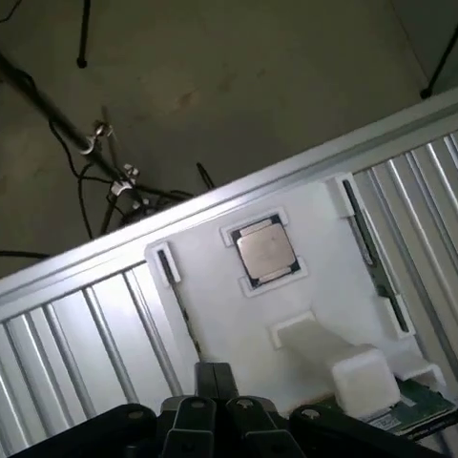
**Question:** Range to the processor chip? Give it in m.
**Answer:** Somewhere near 0.318 metres.

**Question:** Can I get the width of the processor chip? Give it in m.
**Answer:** Just about 0.044 metres.

